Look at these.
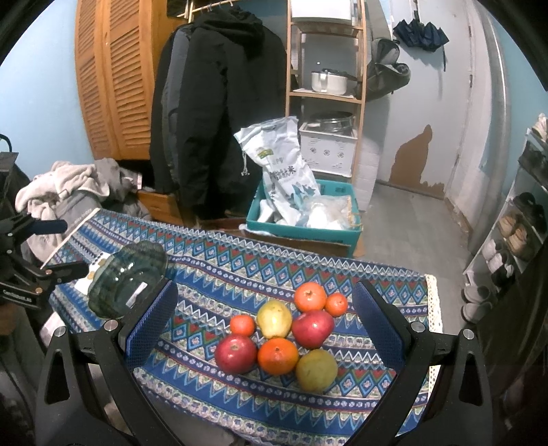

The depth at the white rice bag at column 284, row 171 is 69.0cm.
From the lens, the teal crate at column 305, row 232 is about 60.7cm away.
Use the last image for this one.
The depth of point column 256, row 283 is 45.1cm.
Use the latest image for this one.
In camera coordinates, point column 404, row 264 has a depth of 89.7cm.
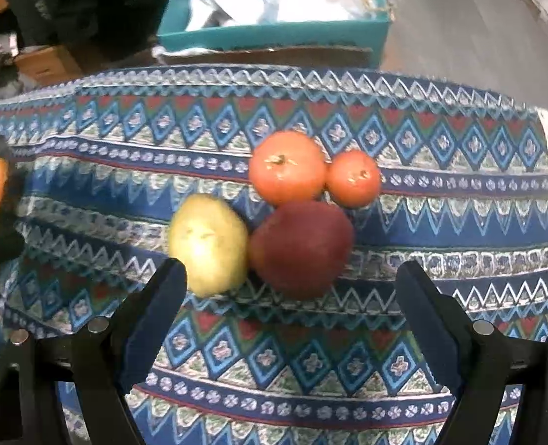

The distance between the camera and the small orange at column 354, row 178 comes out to 22.7cm.
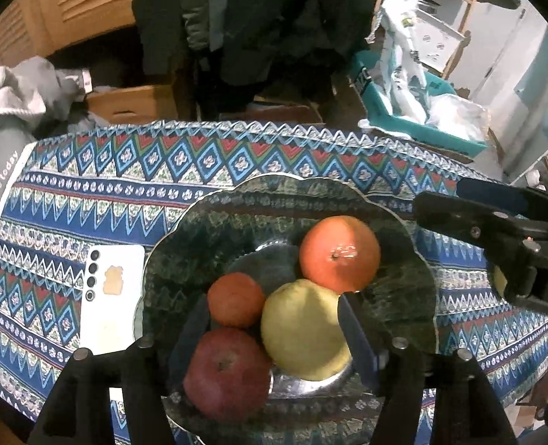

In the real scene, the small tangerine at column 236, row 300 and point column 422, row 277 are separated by 15.3cm, point to point.
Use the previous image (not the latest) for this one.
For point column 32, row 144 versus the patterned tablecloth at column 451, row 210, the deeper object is point column 32, row 144.
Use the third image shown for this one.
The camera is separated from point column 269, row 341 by 14.9cm.
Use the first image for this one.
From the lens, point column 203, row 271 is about 45.5cm away.
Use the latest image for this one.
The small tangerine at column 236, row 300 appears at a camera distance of 17.0cm.
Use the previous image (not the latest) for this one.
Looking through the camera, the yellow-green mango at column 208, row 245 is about 20.8cm away.
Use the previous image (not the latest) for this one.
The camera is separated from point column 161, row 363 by 23.0cm.
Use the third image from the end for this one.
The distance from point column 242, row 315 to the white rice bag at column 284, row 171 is 48.4cm.
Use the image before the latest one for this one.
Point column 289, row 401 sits 21.0cm from the camera.
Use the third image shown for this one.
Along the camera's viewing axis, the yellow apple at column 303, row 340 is 14.3cm out.
